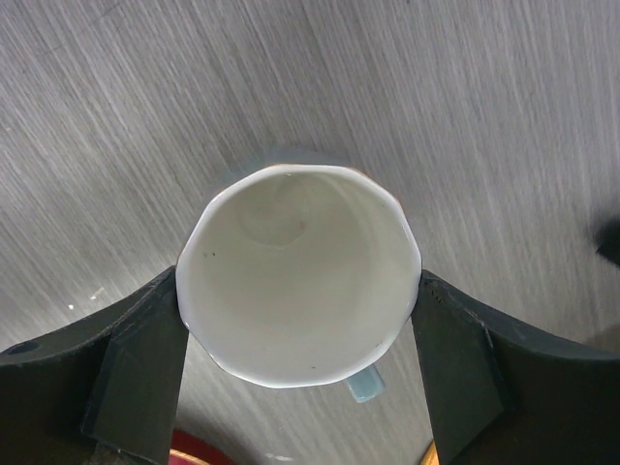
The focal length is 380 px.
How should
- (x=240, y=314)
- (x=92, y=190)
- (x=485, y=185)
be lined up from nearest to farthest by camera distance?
(x=240, y=314) < (x=92, y=190) < (x=485, y=185)

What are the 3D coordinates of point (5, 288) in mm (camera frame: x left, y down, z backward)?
(178, 31, -219)

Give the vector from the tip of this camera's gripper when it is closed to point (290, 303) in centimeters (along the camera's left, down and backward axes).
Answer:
(0.6, 1.3, -2.1)

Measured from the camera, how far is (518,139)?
25.0 cm

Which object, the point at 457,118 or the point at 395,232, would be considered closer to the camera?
the point at 395,232

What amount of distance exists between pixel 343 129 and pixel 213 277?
12.7cm

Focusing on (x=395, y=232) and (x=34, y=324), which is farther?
(x=34, y=324)

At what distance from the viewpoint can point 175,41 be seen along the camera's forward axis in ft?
0.648

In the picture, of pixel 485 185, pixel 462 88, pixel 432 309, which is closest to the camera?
pixel 432 309

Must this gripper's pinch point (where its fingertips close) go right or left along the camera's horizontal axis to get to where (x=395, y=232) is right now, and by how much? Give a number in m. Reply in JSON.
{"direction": "right", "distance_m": 0.033}

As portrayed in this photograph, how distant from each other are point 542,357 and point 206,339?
0.317 ft

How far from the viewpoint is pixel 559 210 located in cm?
27.3

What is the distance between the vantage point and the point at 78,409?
0.070 m

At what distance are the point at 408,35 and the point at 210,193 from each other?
0.147m

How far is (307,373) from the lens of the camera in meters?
0.140

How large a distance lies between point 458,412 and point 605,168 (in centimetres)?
25.9

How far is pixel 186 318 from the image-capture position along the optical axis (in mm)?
122

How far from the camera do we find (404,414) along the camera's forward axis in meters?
0.306

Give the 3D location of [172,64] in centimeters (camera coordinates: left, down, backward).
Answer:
(7.3, -9.0, -20.1)

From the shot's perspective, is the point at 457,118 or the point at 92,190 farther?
the point at 457,118

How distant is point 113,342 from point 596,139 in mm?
313

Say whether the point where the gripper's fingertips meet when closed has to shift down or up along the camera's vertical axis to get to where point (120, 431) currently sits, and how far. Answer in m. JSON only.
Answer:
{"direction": "down", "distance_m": 0.027}

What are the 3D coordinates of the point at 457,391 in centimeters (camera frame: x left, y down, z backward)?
(-4.0, 4.3, -10.2)

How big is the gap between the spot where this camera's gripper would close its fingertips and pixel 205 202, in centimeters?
10.3

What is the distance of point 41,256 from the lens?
0.714 feet

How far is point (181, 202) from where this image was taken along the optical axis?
0.732ft

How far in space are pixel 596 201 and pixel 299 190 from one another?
223 mm
